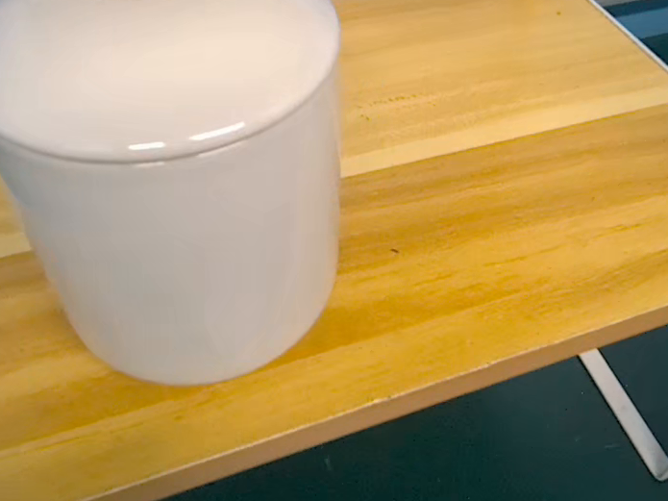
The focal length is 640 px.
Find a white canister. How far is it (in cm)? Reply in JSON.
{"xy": [155, 164], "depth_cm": 11.0}
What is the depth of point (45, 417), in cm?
15.8
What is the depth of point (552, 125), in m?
0.235
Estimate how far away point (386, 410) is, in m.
0.168
